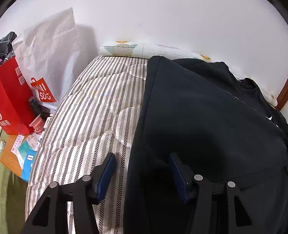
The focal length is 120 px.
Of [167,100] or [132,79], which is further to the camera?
[132,79]

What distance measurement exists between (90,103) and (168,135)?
0.420 feet

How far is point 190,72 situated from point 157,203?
0.225 m

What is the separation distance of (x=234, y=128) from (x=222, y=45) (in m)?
0.270

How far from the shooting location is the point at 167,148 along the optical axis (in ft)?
0.410

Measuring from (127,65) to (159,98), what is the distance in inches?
5.85

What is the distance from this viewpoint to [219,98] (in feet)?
0.610

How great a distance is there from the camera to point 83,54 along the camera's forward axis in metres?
0.272

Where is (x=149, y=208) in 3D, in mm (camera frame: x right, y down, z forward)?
(6, 87, 89)

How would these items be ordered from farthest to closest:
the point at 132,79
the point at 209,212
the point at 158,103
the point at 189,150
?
the point at 132,79
the point at 158,103
the point at 189,150
the point at 209,212

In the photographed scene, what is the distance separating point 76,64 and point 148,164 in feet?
1.024

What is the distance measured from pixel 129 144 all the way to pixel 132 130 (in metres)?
0.020

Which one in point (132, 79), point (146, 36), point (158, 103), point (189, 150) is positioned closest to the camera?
point (189, 150)

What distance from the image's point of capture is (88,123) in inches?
5.95

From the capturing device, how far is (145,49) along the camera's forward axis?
0.892 ft

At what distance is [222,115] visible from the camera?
0.163m

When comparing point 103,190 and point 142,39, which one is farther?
point 142,39

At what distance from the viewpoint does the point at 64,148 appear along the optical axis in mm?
123

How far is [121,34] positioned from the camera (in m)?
0.271

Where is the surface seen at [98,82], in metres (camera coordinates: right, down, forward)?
(-0.086, -0.065, 0.206)

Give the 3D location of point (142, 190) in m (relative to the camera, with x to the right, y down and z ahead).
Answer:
(-0.001, 0.069, 0.097)

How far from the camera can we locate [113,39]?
28.1 centimetres

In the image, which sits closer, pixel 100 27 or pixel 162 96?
pixel 162 96
